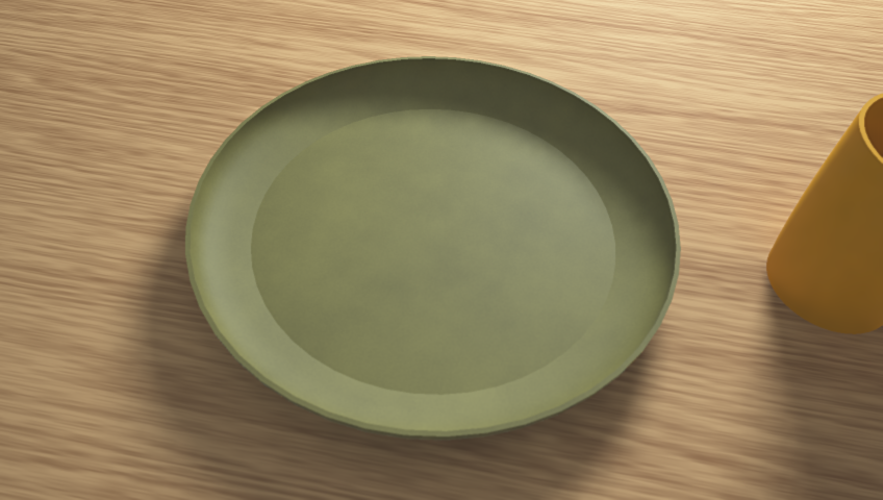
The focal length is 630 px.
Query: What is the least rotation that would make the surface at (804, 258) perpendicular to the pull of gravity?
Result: roughly 87°
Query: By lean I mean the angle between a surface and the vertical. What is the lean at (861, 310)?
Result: roughly 4°
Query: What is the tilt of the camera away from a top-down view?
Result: roughly 38°
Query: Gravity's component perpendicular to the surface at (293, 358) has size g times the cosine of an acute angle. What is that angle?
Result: roughly 19°
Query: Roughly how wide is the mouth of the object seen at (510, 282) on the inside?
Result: roughly 218 mm
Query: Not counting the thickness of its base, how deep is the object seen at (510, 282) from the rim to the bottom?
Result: roughly 18 mm
